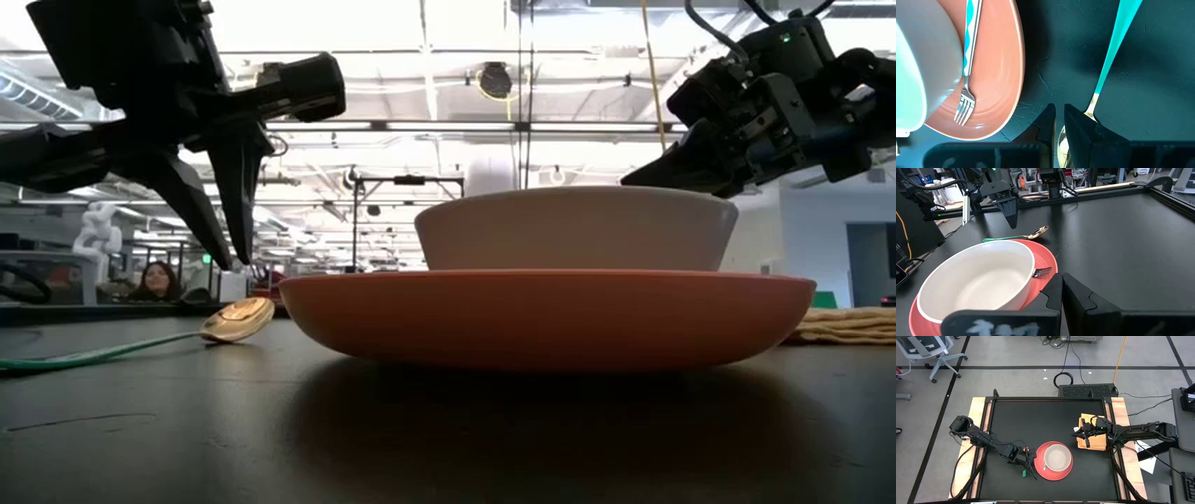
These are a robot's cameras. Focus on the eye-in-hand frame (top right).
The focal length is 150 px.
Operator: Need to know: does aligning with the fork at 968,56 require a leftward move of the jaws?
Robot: Yes
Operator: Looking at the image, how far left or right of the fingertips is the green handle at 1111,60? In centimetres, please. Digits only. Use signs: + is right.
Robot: 4.2
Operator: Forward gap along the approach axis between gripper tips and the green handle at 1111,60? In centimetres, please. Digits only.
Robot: 2.4
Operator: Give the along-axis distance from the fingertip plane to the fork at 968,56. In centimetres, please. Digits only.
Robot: 6.7
